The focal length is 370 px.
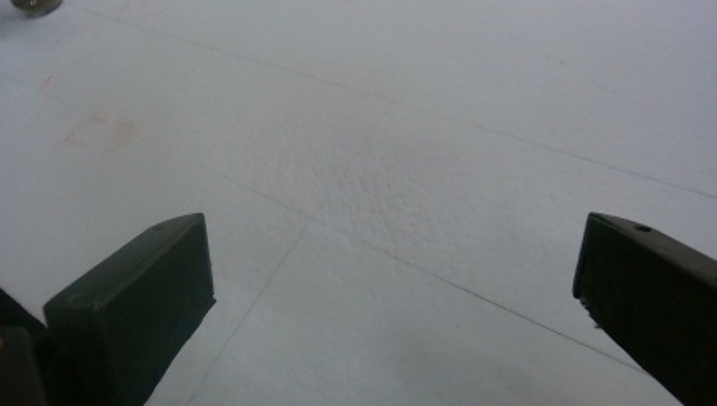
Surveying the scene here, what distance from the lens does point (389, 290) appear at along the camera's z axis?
0.170 m

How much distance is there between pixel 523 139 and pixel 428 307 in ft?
0.358

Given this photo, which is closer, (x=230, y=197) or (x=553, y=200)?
(x=553, y=200)

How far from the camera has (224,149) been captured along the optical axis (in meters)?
0.226

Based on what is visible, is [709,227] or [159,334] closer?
[159,334]

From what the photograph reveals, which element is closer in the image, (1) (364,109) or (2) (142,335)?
(2) (142,335)

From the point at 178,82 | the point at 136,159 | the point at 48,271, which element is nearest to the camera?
the point at 48,271

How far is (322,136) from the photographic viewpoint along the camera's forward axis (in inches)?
8.72

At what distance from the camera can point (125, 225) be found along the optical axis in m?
0.205

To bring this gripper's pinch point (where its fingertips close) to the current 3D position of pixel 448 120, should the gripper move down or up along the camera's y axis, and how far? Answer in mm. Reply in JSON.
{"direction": "up", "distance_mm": 55}

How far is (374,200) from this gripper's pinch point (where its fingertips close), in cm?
8.2

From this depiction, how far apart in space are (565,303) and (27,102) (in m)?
0.377

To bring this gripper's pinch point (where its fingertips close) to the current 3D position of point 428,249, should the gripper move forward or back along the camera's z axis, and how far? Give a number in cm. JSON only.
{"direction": "forward", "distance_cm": 6.5}

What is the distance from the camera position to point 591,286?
0.088 metres

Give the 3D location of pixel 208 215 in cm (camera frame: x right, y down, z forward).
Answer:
(-8.2, 0.7, 20.2)

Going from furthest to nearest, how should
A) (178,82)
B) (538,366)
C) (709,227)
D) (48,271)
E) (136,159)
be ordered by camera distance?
(178,82) → (136,159) → (48,271) → (709,227) → (538,366)

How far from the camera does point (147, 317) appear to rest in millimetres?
66

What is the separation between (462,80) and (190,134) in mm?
177

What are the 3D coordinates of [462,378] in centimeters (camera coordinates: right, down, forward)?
(4.2, 7.1, 14.8)

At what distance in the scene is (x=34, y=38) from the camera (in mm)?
322

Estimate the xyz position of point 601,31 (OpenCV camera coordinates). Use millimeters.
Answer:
(161, -113, 241)

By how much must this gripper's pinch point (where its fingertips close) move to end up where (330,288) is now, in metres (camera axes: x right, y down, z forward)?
(-0.022, 0.034, 0.061)

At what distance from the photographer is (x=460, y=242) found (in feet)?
0.580

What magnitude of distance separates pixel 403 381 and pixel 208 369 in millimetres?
85

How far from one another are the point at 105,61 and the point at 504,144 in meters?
0.306

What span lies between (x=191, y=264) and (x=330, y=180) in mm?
128

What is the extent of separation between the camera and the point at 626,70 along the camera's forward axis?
0.221 m
